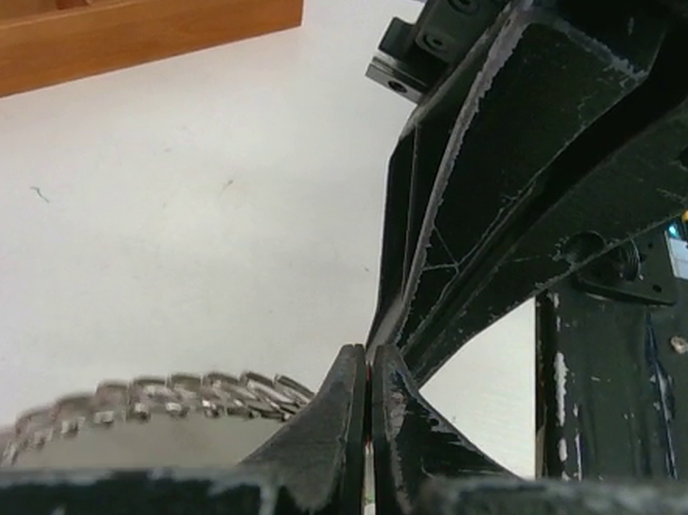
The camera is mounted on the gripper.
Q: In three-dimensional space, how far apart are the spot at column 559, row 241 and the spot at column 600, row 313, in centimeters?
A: 27.1
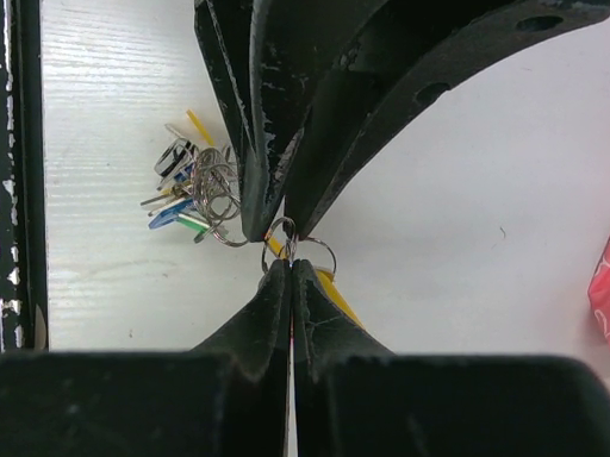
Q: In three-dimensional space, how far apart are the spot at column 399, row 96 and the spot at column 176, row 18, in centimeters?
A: 20.7
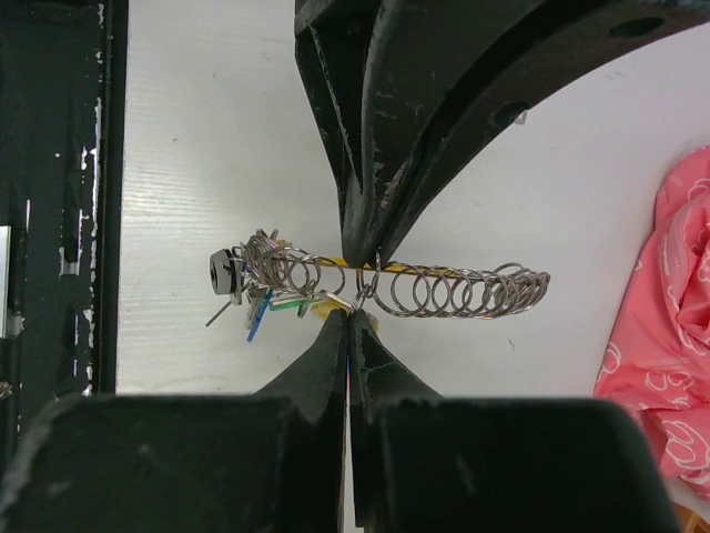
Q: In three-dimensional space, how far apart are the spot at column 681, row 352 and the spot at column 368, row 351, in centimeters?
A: 40.3
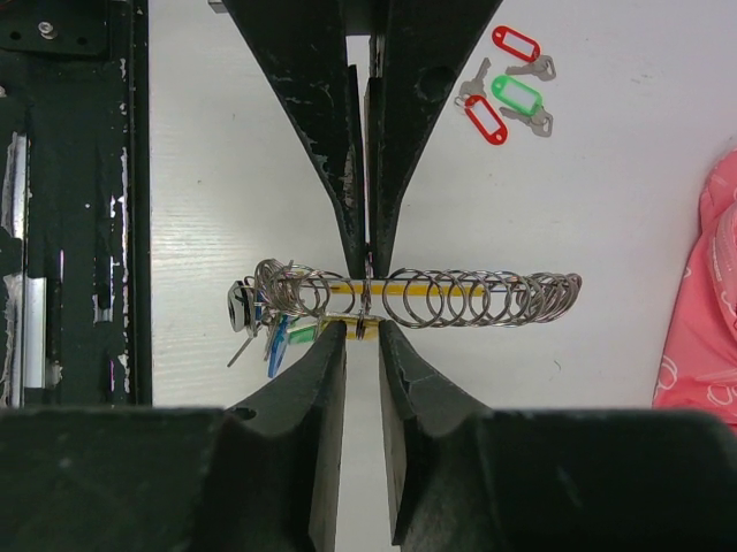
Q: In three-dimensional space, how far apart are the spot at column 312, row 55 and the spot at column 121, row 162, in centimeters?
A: 28.2
